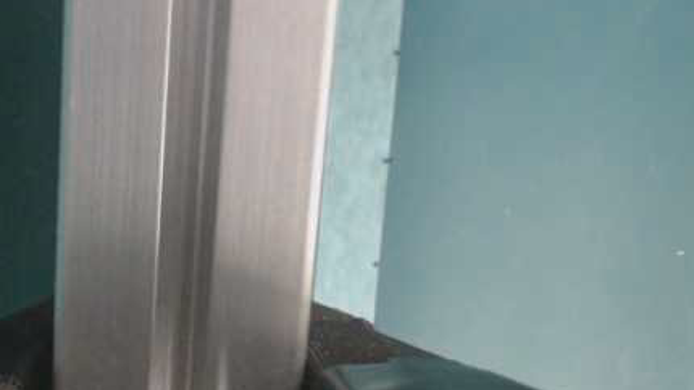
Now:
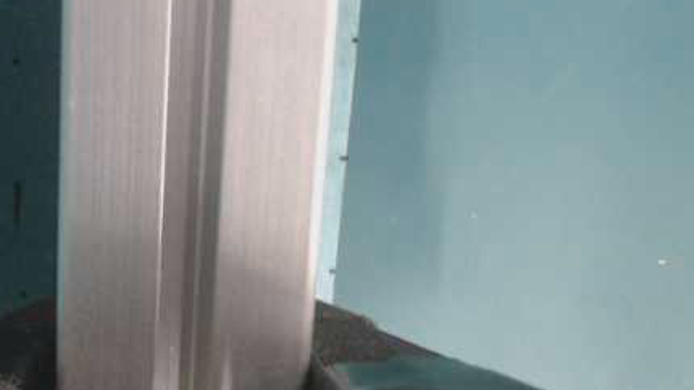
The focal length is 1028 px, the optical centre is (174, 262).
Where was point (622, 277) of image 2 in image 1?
[641, 281]
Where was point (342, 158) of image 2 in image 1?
[385, 160]
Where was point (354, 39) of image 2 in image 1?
[395, 52]
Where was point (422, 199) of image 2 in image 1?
[456, 201]
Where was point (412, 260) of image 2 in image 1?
[445, 258]
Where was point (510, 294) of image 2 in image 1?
[536, 293]
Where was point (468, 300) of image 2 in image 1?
[496, 298]
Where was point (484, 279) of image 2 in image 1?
[512, 278]
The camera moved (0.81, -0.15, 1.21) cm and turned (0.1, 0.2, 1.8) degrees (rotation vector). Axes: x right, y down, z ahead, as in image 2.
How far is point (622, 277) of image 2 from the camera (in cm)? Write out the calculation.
Same point in image 1: (641, 281)
Lens distortion: small
With the camera's turn undone = (641, 281) rotated by (-0.1, -0.2, -1.8) degrees = (637, 268)
Shift in x = 637 - 622 = 15 px
Pixels from centre = 637 - 174 = 463 px
Depth = (focal length * move right - pixels from centre * move ahead) / shift = (1028 * 0.81 - 463 * 1.21) / 15 = (832.68 - 560.23) / 15 = 272.45 / 15 = 18.2 cm
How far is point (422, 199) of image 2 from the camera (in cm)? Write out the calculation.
Same point in image 1: (456, 201)
Lens distortion: small
With the camera's turn undone = (456, 201) rotated by (-0.1, -0.2, -1.8) degrees = (450, 194)
Shift in x = 450 - 422 = 28 px
Pixels from centre = 450 - 174 = 276 px
Depth = (focal length * move right - pixels from centre * move ahead) / shift = (1028 * 0.81 - 276 * 1.21) / 28 = (832.68 - 333.96) / 28 = 498.72 / 28 = 17.8 cm
